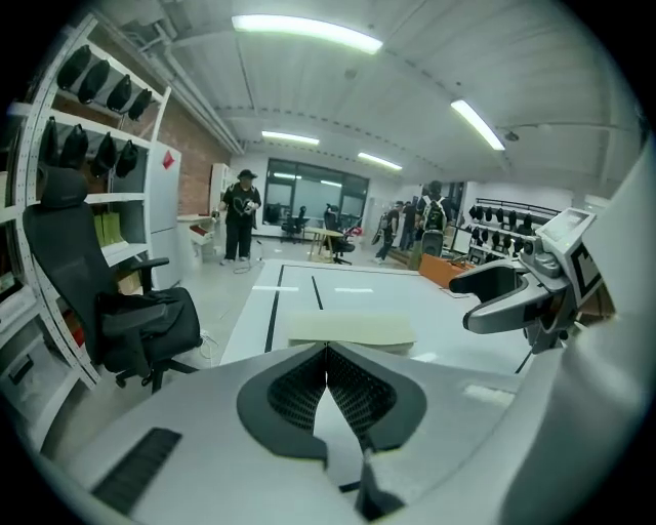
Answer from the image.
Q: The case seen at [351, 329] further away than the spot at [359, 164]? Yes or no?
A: no
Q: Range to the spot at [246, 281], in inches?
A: Looks like 73.7 in.
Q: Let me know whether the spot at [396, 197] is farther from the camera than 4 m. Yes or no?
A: yes
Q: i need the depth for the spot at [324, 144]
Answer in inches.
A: Somewhere near 134.4 in.
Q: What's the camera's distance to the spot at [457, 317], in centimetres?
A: 27.1 cm.
